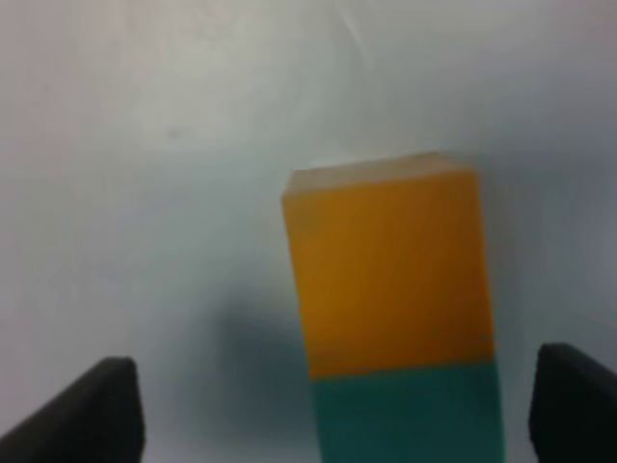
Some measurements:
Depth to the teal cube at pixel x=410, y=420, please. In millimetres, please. Approx. 114 mm
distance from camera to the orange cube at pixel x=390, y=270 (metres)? Approx. 0.110 m
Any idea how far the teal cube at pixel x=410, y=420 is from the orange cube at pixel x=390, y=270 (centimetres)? Approx. 3.0 cm
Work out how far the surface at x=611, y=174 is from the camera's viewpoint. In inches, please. Approx. 6.0 in
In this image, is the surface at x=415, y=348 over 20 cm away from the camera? No
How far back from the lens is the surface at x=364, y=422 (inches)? Approx. 4.5 in
